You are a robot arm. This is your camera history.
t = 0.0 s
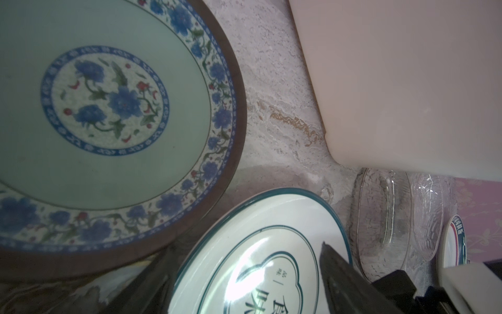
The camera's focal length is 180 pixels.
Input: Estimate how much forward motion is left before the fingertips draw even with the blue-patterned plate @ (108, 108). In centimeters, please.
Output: 3.3
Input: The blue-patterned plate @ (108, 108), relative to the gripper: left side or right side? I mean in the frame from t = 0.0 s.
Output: left
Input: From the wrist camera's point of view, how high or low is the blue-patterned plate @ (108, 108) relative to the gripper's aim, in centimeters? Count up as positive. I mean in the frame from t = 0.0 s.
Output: +6.6
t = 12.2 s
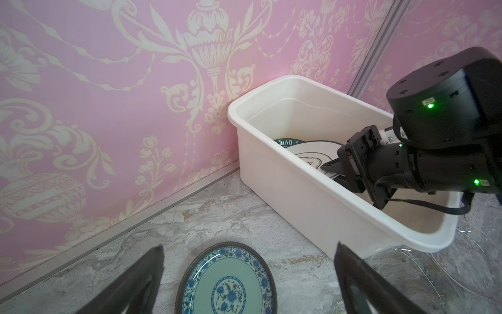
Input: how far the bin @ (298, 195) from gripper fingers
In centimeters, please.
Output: 21.0
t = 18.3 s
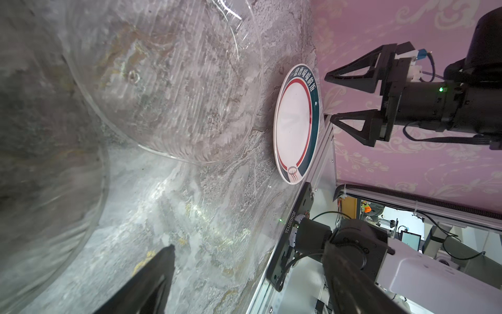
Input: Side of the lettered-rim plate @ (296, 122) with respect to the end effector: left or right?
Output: right
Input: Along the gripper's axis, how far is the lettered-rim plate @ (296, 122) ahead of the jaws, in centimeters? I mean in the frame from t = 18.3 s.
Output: 24.9
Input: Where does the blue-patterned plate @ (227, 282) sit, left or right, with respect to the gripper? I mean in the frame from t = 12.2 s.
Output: left
